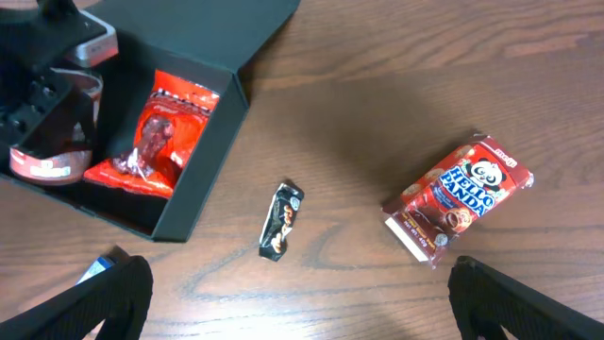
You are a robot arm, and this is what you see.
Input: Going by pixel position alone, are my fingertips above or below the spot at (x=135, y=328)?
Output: above
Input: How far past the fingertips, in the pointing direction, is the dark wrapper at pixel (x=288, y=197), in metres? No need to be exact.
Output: 0.22 m
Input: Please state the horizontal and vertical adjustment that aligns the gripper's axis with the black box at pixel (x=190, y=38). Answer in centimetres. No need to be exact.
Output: 12 cm to the left, 6 cm up
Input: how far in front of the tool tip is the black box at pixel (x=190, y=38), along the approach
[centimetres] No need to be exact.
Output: 28 cm
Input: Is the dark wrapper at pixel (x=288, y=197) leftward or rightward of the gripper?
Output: left
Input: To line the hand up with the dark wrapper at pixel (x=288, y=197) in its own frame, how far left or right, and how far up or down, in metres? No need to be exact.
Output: 0.01 m to the left, 0.10 m down
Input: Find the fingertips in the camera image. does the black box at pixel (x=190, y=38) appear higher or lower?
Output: higher
